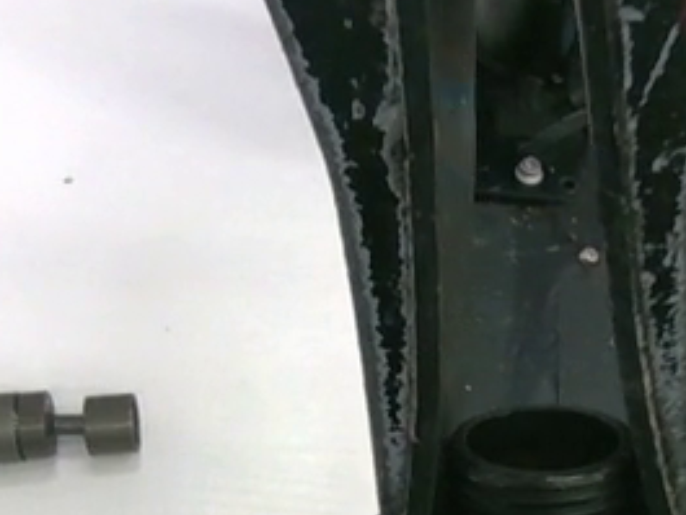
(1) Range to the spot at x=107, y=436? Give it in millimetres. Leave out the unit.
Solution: 407
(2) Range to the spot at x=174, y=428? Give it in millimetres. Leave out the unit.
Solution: 424
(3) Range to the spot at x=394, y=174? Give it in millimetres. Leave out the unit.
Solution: 84
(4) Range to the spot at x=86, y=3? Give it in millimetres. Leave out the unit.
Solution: 551
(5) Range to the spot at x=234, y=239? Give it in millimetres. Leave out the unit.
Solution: 477
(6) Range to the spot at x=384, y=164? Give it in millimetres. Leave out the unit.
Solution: 84
